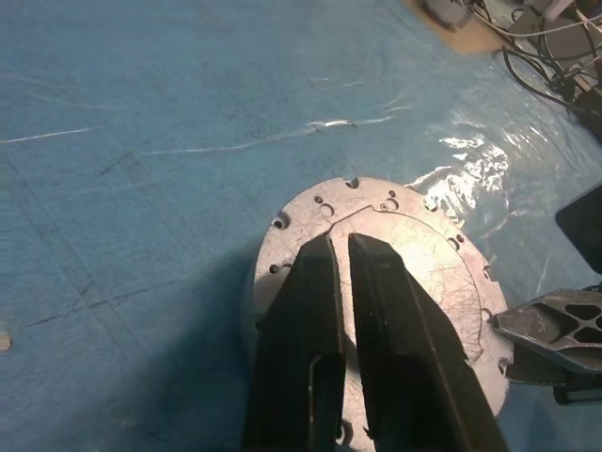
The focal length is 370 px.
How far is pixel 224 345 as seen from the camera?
0.127m

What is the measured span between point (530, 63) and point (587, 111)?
5.82 inches

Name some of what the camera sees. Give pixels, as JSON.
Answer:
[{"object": "lid", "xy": [395, 245]}]

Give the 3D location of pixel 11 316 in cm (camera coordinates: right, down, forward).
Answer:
(-8.1, 2.5, 10.2)

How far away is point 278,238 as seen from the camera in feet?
0.404

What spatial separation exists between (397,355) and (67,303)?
0.100 metres

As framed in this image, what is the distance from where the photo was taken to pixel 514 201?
0.314m

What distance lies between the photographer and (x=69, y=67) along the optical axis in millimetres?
164

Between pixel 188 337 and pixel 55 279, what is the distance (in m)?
0.044

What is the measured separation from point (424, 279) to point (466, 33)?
63.1 cm

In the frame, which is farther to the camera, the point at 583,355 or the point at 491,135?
the point at 491,135

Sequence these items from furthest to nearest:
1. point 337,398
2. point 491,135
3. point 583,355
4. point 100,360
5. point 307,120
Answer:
1. point 491,135
2. point 307,120
3. point 583,355
4. point 100,360
5. point 337,398

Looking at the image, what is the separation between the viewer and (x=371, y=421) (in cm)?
7.3

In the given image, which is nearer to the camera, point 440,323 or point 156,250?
point 440,323

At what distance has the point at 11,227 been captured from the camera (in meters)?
0.115

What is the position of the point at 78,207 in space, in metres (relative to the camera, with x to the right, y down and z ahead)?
(-0.079, -0.007, 0.130)

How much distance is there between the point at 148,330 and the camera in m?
0.118

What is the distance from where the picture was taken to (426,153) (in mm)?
286
